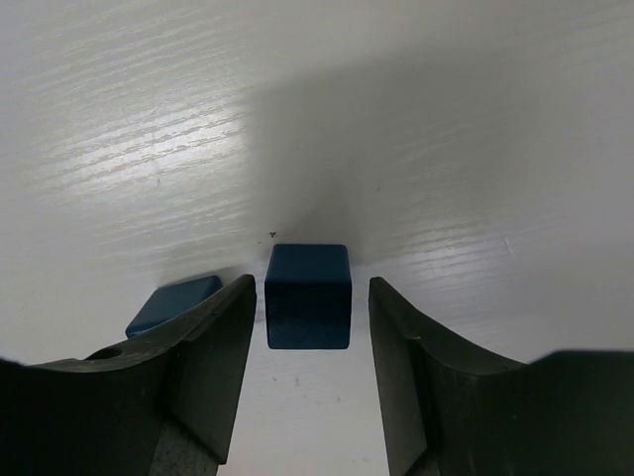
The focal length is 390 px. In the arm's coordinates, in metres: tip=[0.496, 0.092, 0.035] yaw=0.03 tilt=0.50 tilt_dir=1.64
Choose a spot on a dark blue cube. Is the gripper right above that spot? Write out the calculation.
Dark blue cube: at (309, 283)
Where the gripper would land: (310, 285)
Error right in the image: about 0.000 m
Error up in the image: about 0.009 m
Image right, in the arm's axes = (cos(yaw), sin(yaw)) = (cos(0.03), sin(0.03)) = (1.000, 0.030)
Image up, in the arm's axes = (-sin(yaw), cos(yaw)) = (-0.030, 1.000)
Move = error right * image right + error up * image up = 0.000 * (1.000, 0.030) + 0.009 * (-0.030, 1.000) = (0.000, 0.009) m
New position = tip + move = (0.496, 0.092) + (0.000, 0.009) = (0.496, 0.101) m
Length of the move = sqrt(0.000^2 + 0.009^2) = 0.009 m
Lined up (within 0.02 m)? 0.009 < 0.02, so yes
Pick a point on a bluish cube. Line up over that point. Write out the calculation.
Bluish cube: at (174, 299)
Where the gripper would land: (310, 285)
Error right in the image: about -0.053 m
Error up in the image: about -0.006 m
Image right, in the arm's axes = (cos(yaw), sin(yaw)) = (cos(0.03), sin(0.03)) = (1.000, 0.030)
Image up, in the arm's axes = (-sin(yaw), cos(yaw)) = (-0.030, 1.000)
Move = error right * image right + error up * image up = -0.053 * (1.000, 0.030) + (-0.006) * (-0.030, 1.000) = (-0.053, -0.008) m
New position = tip + move = (0.496, 0.092) + (-0.053, -0.008) = (0.443, 0.084) m
Length of the move = sqrt((-0.053)^2 + (-0.008)^2) = 0.054 m
Lined up before the move (within 0.02 m)? 0.054 >= 0.02, so no
